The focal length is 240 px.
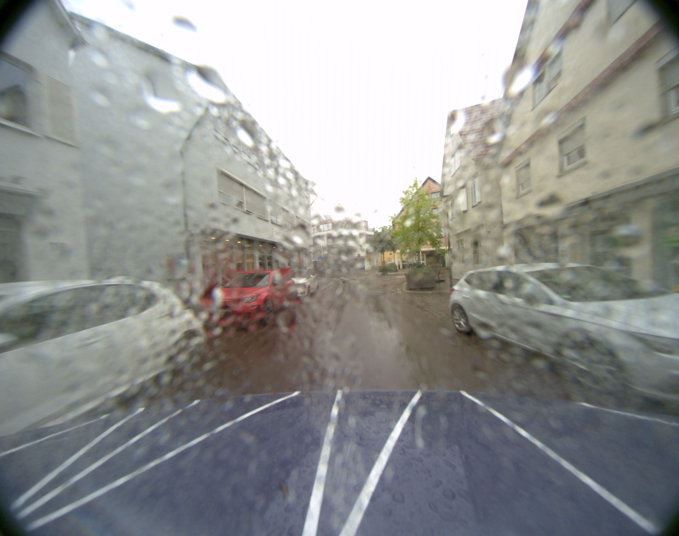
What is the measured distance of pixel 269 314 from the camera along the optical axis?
6.65 meters

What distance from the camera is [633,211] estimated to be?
5.47 meters

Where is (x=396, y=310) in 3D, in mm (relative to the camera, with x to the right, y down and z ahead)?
(2040, 1476, 8802)

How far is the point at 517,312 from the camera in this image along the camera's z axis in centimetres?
359

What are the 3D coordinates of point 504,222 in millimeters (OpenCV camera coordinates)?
(8364, -2451, 12219)

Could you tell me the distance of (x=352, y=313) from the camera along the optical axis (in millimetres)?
8721

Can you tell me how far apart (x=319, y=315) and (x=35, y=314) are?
6.77 metres

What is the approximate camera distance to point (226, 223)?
1021 cm

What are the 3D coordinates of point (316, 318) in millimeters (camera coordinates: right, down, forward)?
(-792, 1592, 7900)

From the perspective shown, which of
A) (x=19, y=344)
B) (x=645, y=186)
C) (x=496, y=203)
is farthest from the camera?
(x=496, y=203)

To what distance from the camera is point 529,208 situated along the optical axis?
31.4 feet

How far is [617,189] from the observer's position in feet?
19.2

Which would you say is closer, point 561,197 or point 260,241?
point 561,197

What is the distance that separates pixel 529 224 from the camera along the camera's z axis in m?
9.28

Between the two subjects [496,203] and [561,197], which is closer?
[561,197]

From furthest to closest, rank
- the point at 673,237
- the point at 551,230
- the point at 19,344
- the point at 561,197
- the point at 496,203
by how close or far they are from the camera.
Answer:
1. the point at 496,203
2. the point at 551,230
3. the point at 561,197
4. the point at 673,237
5. the point at 19,344

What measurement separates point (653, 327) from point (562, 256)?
6.76 meters

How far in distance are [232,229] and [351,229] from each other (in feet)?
153

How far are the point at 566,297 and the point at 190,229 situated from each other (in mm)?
11525

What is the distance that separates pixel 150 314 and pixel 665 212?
386 inches

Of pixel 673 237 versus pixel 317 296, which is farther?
pixel 317 296

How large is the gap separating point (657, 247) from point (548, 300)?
172 inches

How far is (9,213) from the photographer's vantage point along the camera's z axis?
14.7ft
